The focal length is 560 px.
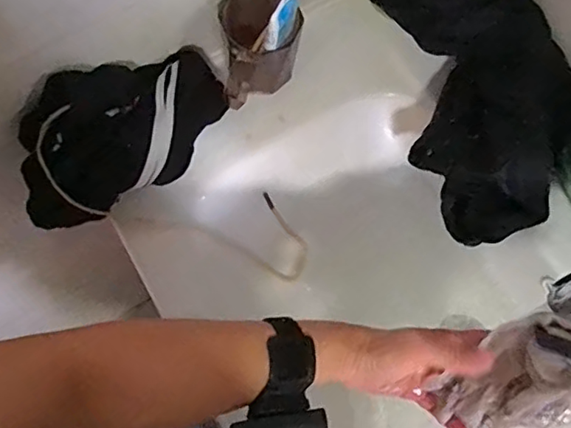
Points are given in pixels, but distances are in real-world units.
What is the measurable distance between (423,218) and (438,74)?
168 mm

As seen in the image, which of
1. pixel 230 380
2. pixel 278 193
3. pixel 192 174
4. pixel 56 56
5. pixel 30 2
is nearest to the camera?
pixel 230 380

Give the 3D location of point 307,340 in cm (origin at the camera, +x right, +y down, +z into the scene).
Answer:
(1.6, 9.3, 41.7)

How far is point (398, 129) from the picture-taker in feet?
2.089

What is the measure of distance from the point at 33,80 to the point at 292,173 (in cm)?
27.8

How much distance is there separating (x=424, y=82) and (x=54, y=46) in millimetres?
380

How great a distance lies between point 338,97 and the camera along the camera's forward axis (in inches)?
24.32

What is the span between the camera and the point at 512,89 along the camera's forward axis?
0.518 meters

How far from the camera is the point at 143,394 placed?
1.143 ft

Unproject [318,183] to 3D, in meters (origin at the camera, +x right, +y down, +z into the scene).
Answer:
(0.039, -0.036, 0.643)

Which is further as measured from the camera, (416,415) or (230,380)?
(416,415)

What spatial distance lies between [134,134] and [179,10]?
0.416 feet

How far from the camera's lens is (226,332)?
0.393 metres

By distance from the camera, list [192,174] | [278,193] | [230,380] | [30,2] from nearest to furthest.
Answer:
[230,380] → [30,2] → [192,174] → [278,193]

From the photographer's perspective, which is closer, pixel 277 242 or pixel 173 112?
pixel 173 112

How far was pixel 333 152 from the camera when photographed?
63.6 cm

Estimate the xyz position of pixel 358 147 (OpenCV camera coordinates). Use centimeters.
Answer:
(8.5, -7.8, 64.0)

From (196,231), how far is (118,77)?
6.81 inches

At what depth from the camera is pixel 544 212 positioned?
52.2cm

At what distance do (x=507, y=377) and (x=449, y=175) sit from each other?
0.683ft

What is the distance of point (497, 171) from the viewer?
52.9 cm

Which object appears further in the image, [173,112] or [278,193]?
[278,193]

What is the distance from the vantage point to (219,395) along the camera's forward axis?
1.245 ft
